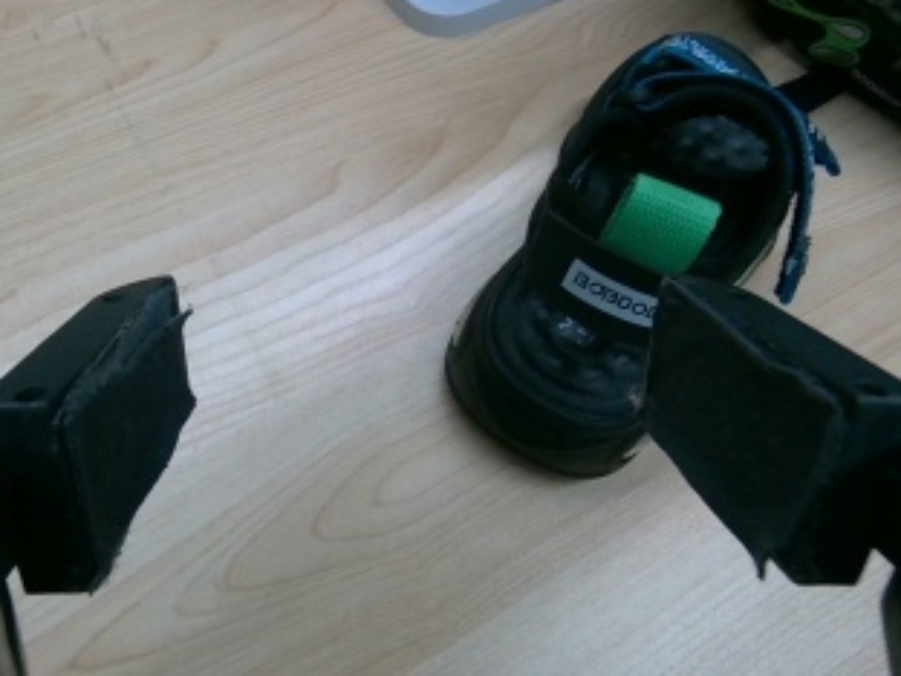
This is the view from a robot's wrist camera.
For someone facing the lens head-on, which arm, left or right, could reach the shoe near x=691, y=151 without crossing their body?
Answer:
Left
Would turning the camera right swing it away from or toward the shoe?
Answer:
Toward
